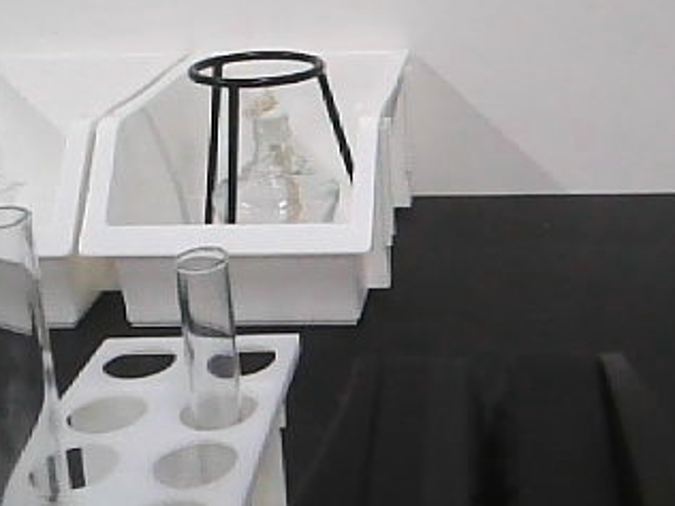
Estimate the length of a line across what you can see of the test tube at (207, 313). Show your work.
Real size ~ 5.5 cm
Edges: (204, 248), (214, 427)
Size in the image = sqrt((214 - 204)**2 + (427 - 248)**2) = 179 px
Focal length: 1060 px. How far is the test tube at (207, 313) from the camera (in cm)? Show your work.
Distance = focal length * real size / size in the image = 1060 * 5.5 / 179 = 32.6 cm
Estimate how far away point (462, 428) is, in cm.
9.5
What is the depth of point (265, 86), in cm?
61.0
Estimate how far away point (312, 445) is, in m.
0.481
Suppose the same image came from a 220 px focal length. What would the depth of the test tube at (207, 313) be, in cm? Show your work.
Distance = focal length * real size / size in the image = 220 * 5.5 / 179 = 6.8 cm
